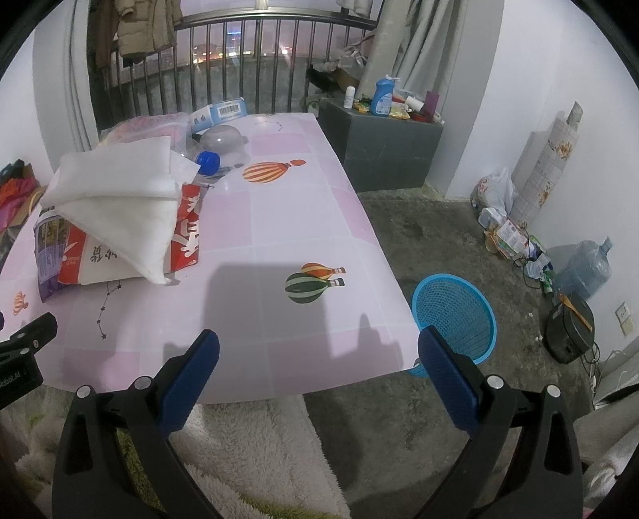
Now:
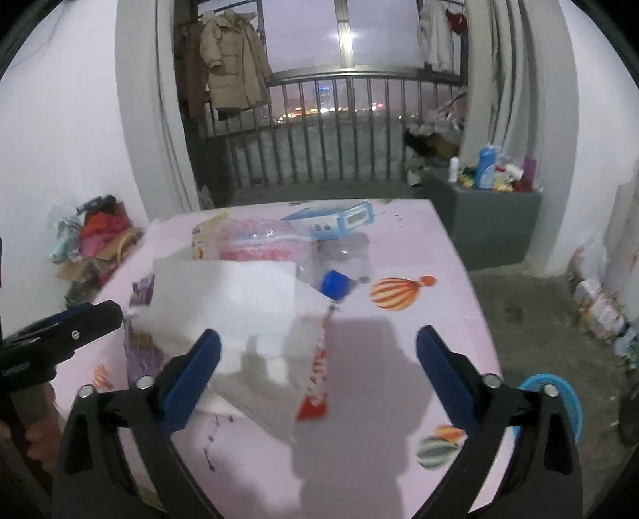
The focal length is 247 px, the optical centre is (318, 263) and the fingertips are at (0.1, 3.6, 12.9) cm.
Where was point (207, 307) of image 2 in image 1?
[95, 171]
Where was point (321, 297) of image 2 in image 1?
[191, 163]
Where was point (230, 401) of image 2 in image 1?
[110, 243]
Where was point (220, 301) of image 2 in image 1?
[106, 166]
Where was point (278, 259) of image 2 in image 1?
[157, 137]
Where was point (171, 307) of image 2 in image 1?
[69, 176]
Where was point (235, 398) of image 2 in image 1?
[114, 240]
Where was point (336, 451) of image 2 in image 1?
[206, 292]
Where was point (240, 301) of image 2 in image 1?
[123, 165]
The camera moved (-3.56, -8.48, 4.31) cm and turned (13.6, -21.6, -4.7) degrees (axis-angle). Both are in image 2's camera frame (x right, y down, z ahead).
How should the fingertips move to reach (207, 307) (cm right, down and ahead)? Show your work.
In image 1: (95, 171)
Lens distortion: too large to triangulate
Depth by eye ~ 18.1 cm
Right of the camera ~ -8.8 cm
Down from the camera ~ 3.5 cm
Offset = (right, down, depth) - fingertips = (-8.8, 3.5, 18.1) - (0.1, 3.6, 12.9) = (-8.9, -0.1, 5.2) cm
If I closed now, would that point be between the fingertips? no
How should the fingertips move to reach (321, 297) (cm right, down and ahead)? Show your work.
In image 1: (191, 163)
Lens distortion: too large to triangulate
Depth by eye ~ 22.6 cm
Right of the camera = (x - centre x) * depth / focal length = (321 - 318) * 22.6 / 247 = 0.3 cm
Down from the camera = (y - centre y) * depth / focal length = (297 - 263) * 22.6 / 247 = 3.1 cm
Offset = (right, down, depth) - fingertips = (0.3, 3.1, 22.6) - (0.1, 3.6, 12.9) = (0.2, -0.5, 9.7) cm
If I closed now, would that point be between the fingertips? no
